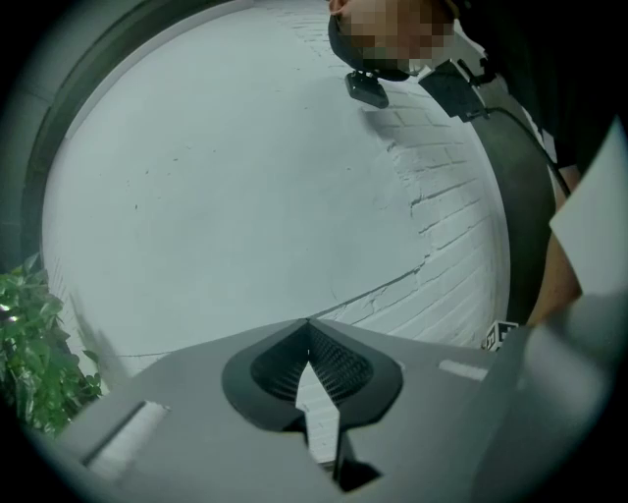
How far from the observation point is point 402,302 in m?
0.281

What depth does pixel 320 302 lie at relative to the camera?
270 millimetres

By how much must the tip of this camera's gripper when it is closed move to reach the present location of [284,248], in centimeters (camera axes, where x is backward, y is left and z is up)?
(-15.2, 6.2, 5.5)

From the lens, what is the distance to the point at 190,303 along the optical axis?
0.251 metres

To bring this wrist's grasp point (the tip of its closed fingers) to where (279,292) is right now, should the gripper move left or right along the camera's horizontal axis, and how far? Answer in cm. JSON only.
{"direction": "left", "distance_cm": 7.3}

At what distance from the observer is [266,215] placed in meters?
0.257

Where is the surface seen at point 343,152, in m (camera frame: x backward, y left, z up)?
(-0.264, -0.060, 0.193)

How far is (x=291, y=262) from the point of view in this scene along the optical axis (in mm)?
264

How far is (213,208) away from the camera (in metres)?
0.248

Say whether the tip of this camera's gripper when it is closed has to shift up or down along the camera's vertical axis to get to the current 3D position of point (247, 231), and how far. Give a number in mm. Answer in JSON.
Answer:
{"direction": "up", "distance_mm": 85}

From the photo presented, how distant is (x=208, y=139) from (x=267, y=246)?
10.88 inches

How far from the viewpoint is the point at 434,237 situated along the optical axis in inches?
11.10

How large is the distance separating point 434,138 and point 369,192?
294 mm

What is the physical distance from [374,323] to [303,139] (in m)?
0.403

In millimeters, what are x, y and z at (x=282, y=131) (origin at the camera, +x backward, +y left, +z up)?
(-252, 65, 240)

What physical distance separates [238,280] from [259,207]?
0.461 feet

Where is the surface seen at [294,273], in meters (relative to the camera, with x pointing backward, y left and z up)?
(-0.265, 0.035, -0.045)

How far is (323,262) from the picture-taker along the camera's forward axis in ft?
0.878

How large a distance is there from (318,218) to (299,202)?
0.044m

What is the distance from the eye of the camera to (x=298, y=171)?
10.17 inches

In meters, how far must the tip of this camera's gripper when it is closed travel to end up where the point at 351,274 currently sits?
0.174

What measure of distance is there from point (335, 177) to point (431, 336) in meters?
0.446
